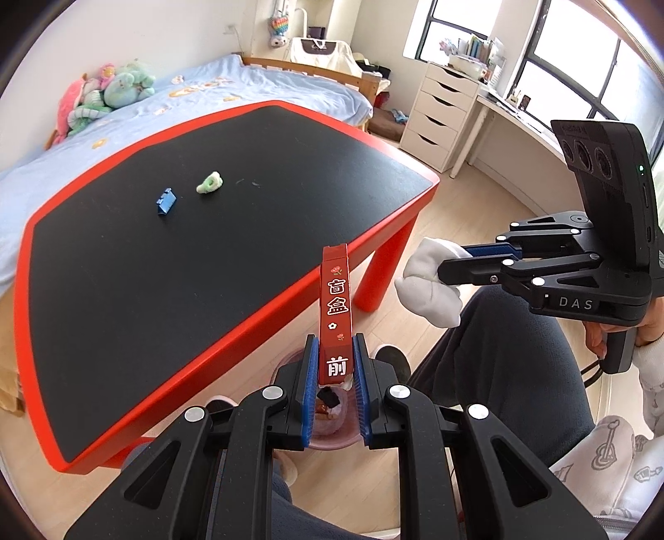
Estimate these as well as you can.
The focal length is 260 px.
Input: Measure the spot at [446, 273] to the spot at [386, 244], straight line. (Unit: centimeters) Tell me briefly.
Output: It comes to 42.2 centimetres.
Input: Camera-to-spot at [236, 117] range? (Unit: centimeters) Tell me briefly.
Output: 46.1 centimetres or so.
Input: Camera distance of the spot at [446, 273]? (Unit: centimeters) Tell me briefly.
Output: The spot at [446, 273] sits about 15.8 centimetres away.
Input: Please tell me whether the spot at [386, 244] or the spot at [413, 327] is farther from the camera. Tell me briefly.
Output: The spot at [413, 327] lies farther out.
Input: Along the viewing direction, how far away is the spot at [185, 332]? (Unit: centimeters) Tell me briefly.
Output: It's roughly 19.4 centimetres from the lens.
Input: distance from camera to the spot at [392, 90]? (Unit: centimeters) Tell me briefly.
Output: Depth: 176.0 centimetres.
